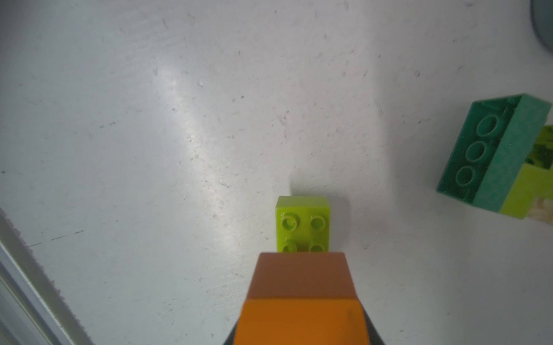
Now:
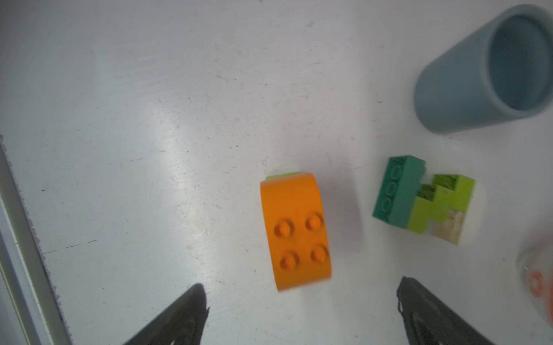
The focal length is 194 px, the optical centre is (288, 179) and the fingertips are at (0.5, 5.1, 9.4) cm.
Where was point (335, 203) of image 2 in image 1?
[383, 175]
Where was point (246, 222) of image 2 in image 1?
[263, 204]
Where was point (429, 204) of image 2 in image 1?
[541, 175]
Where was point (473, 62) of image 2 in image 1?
out of view
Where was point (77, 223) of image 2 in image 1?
[56, 211]
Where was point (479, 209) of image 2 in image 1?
out of view
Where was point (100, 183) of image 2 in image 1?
[69, 159]
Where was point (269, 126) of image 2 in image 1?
[288, 62]
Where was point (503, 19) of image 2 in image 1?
out of view
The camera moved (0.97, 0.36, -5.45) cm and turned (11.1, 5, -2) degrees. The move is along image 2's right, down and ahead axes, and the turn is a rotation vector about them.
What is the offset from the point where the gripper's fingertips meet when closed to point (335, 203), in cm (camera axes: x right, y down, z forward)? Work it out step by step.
In image 1: (383, 175)
Lens distortion: small
Corrected for the turn = (383, 175) rotated by (-11.1, -5, 2) degrees = (364, 215)
Disparity in x = 364 - 335 = 29 px
Pixels from centre = 364 - 288 = 76 px
Depth = (focal length · move right - pixels from centre · move ahead) / disparity = (194 · 0.97 - 76 · (-5.45)) / 29 = (188.18 - (-414.2)) / 29 = 602.38 / 29 = 20.8 cm
Right of the camera ≈ 5.0 cm
Down from the camera ≈ 2.4 cm
Offset = (right, down, depth) - fingertips = (5.0, 2.4, 20.8) - (0.5, 5.1, 9.4) = (4.5, -2.7, 11.4) cm
Between the fingers? no
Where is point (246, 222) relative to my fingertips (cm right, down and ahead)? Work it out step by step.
In image 1: (263, 204)
Lens distortion: small, but non-square pixels can throw off triangulation
Depth by eye ≈ 19.0 cm
Right of the camera ≈ -4.1 cm
Down from the camera ≈ 3.9 cm
Offset = (right, down, depth) - fingertips = (-4.1, 3.9, 19.0) - (0.5, 5.1, 9.4) = (-4.6, -1.2, 9.6) cm
Between the fingers? no
